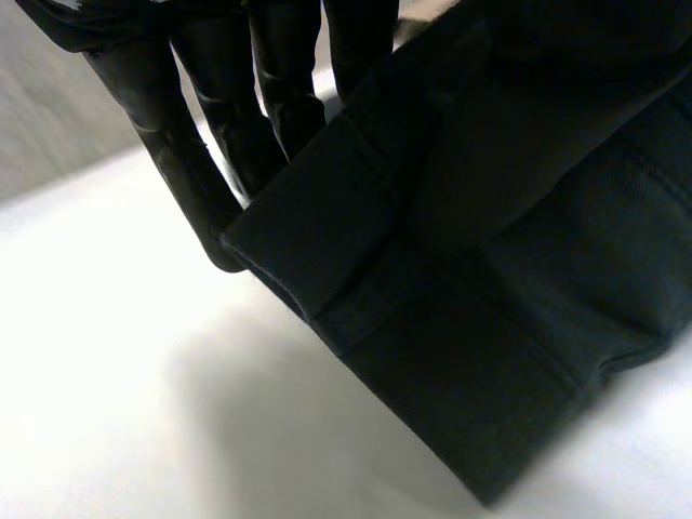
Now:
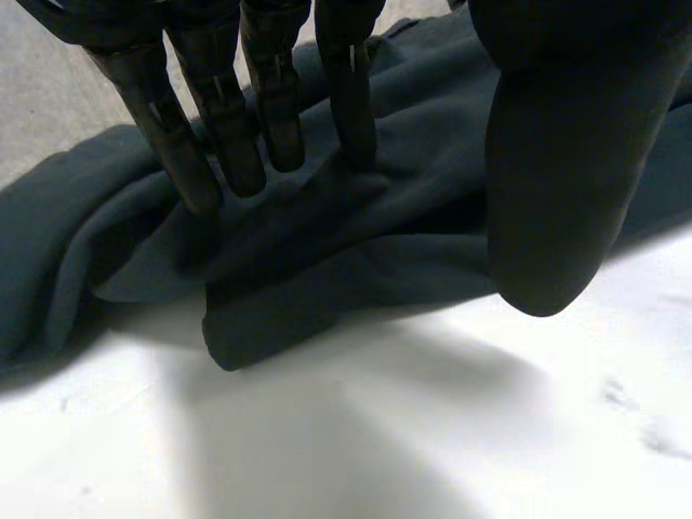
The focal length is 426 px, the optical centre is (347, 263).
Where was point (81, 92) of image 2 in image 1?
[20, 121]
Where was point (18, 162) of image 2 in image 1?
out of view
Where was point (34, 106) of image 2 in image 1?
out of view
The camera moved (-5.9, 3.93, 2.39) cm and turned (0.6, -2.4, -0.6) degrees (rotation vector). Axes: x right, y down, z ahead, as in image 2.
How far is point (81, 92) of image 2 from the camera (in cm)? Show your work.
Same point in image 1: (20, 121)
Lens distortion: small
With the camera's turn undone = (20, 121) rotated by (-0.6, 2.4, 0.6) degrees = (50, 127)
Parallax in y = 127 - 92 = 35 px
Pixels from centre = 127 - 263 = -136 px
Depth = (focal length * move down - pixels from centre * move ahead) / parallax = (426 * 3.93 - (-136) * 2.39) / 35 = (1674.18 - (-325.04)) / 35 = 1999.22 / 35 = 57.1 cm
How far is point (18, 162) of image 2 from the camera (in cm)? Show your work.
Same point in image 1: out of view, so can't triangulate
Depth ~ 54.4 cm
